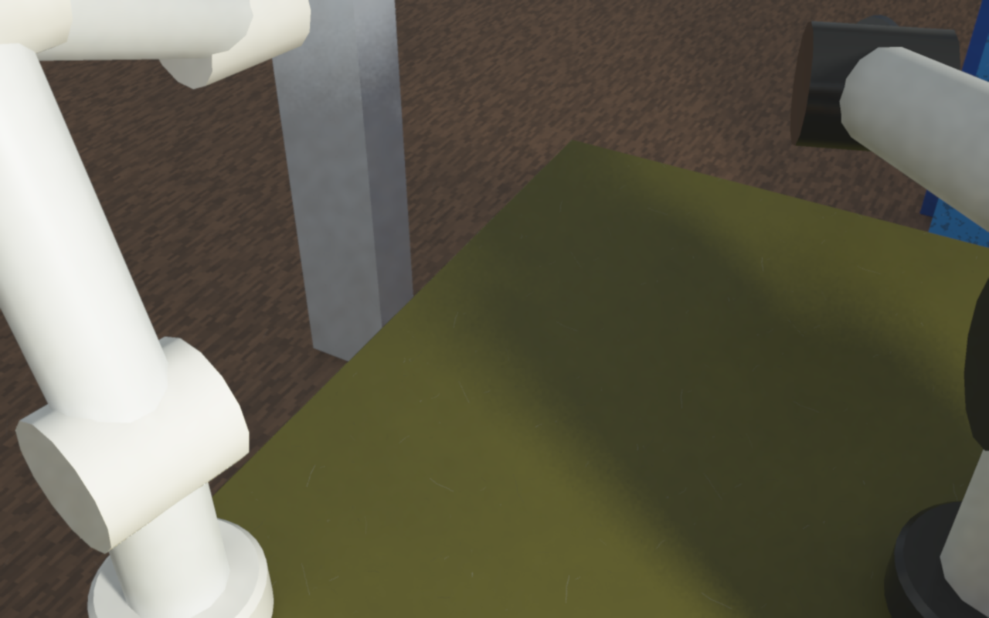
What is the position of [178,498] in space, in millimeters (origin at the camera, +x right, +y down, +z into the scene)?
(-153, 92, 508)

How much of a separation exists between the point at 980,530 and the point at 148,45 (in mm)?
507

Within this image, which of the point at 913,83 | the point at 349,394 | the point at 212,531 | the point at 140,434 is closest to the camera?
the point at 140,434

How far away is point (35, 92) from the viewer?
0.434 meters

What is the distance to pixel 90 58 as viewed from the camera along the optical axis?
20.73 inches

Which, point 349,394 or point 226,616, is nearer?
point 226,616

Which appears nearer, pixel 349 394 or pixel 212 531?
pixel 212 531

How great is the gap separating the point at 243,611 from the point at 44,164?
26.6 centimetres

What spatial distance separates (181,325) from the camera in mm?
2015

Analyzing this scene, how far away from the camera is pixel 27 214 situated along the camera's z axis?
1.435 ft

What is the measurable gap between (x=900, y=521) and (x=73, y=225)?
0.514 m

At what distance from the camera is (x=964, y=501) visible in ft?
1.850

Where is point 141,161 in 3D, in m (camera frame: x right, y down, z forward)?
(-0.846, -0.354, 2.509)

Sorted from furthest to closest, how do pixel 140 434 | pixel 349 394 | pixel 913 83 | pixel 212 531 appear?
pixel 349 394 → pixel 913 83 → pixel 212 531 → pixel 140 434

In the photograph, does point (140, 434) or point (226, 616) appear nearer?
point (140, 434)

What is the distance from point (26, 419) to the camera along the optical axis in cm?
48.5

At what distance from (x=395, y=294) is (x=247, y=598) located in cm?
127.0

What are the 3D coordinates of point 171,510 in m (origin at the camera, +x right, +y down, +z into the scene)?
(-0.160, 0.099, 0.517)

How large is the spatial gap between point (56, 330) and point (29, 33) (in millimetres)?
126

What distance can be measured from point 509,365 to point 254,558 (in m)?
0.256

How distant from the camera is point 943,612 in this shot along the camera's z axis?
566 millimetres

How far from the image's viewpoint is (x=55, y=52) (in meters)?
0.484

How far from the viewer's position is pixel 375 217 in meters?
1.694
